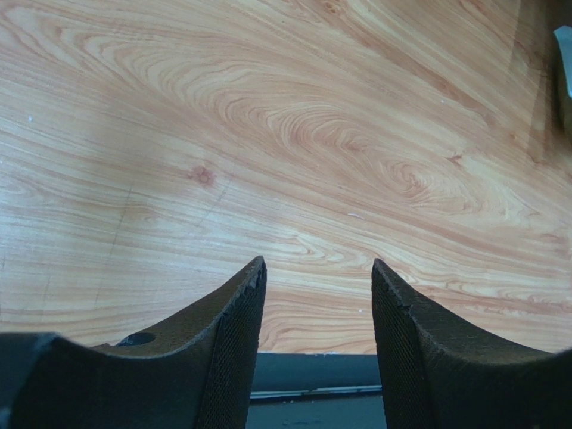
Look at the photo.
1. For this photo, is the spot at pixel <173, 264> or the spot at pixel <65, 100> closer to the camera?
spot at pixel <65, 100>
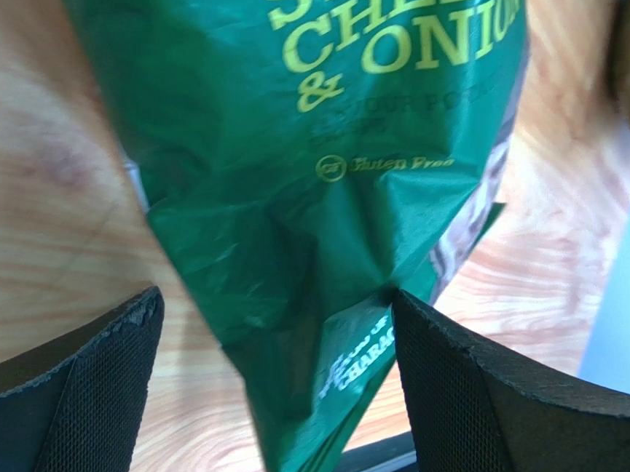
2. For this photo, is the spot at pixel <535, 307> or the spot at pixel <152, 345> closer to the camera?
spot at pixel <152, 345>
